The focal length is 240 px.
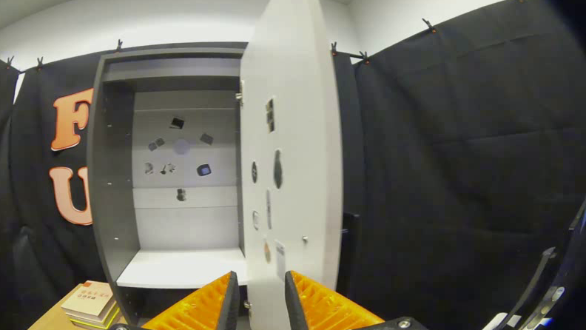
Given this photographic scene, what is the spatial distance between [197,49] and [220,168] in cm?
42.9

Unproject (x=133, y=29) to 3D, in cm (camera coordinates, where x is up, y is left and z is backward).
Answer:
(92.8, 87.7, -96.1)

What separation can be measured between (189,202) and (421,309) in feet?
3.552

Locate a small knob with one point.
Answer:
(305, 239)

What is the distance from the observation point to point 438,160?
84.0cm

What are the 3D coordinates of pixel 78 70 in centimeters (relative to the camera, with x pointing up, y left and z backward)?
(55.4, 101.2, -73.7)

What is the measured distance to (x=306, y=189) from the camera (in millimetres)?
199

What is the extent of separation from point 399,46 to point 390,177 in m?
0.733

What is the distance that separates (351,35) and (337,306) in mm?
1990

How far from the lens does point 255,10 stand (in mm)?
1265

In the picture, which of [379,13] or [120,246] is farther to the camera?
[379,13]

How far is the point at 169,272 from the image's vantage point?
489mm

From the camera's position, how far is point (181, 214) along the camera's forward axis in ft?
2.287

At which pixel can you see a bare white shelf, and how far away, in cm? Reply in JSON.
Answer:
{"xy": [181, 267], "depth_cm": 53.6}

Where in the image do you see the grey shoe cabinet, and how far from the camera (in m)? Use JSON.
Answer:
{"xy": [111, 193], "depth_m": 0.460}

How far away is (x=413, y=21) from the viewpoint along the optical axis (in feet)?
3.558

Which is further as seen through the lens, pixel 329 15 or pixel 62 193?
pixel 329 15

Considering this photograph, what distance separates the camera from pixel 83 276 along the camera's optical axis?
26.42 inches

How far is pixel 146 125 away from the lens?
0.674m

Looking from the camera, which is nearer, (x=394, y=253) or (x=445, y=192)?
(x=445, y=192)
